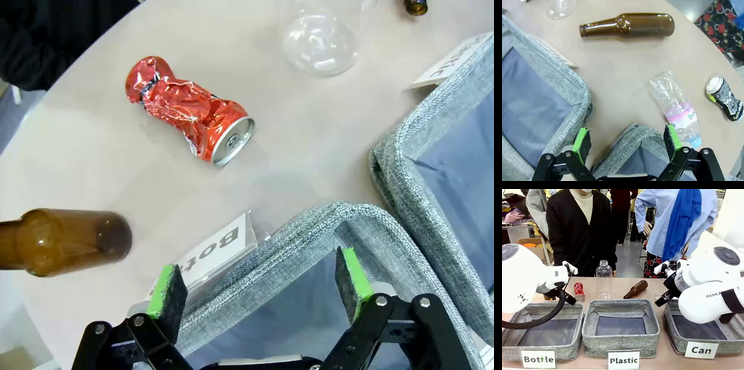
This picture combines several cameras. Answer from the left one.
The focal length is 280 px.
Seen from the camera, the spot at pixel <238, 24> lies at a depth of 0.273 m.
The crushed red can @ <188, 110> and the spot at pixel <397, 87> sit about 0.203 m from each other.
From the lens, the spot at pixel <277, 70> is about 0.261 m away.
